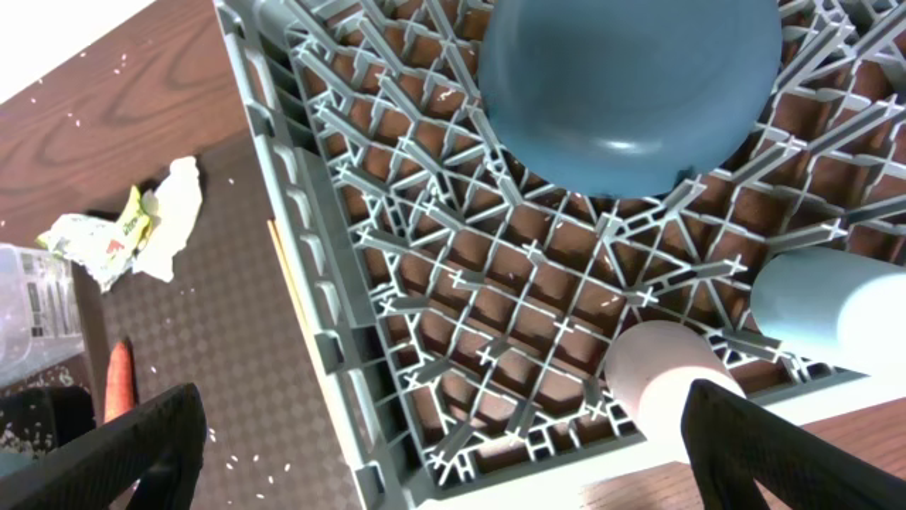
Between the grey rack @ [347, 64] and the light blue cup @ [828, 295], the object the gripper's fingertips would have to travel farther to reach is the grey rack.
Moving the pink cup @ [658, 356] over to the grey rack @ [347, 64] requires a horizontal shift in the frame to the left.
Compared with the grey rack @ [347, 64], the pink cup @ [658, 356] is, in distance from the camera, closer.
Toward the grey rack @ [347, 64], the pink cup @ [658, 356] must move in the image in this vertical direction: up.
